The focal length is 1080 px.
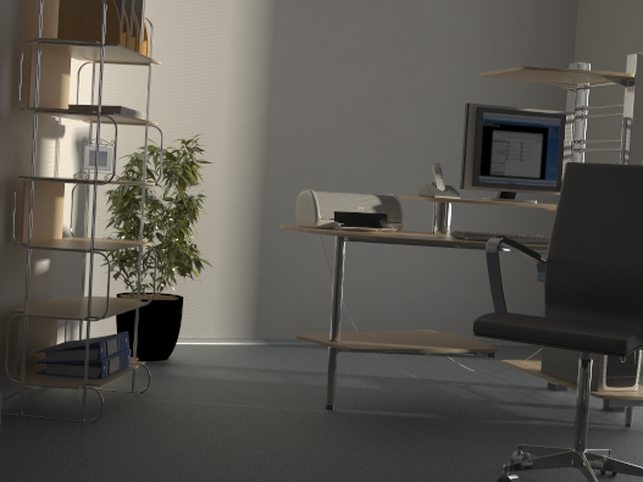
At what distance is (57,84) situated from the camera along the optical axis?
4320mm

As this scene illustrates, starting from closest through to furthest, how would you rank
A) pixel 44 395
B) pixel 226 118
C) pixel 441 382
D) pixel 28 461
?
pixel 28 461
pixel 44 395
pixel 441 382
pixel 226 118

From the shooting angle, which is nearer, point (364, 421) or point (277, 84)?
point (364, 421)

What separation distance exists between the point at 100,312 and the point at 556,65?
3663 millimetres

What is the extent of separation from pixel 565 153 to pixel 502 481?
6.39 ft

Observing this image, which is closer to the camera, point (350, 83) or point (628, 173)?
point (628, 173)

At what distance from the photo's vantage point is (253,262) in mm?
6073

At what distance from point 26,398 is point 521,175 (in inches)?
90.1

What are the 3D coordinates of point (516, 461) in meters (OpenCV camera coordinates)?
(0.66, 0.74, 3.63)

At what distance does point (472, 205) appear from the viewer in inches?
256

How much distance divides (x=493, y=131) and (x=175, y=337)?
1.88 meters

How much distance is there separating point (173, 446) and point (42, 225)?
3.65ft

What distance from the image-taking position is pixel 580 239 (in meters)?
3.63

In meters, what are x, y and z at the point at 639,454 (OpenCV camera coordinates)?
(1.17, 0.78, 3.94)

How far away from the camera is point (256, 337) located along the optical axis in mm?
6110

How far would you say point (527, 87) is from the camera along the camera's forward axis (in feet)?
21.5

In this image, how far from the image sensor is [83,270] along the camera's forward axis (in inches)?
179

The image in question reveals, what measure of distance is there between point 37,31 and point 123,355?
4.32ft

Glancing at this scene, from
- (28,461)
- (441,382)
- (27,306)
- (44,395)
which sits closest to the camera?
(28,461)

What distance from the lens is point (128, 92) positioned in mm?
5783

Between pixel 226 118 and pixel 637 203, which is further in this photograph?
pixel 226 118

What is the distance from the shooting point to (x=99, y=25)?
4099 millimetres

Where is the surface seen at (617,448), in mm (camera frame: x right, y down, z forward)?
(1107, 774, 4017)
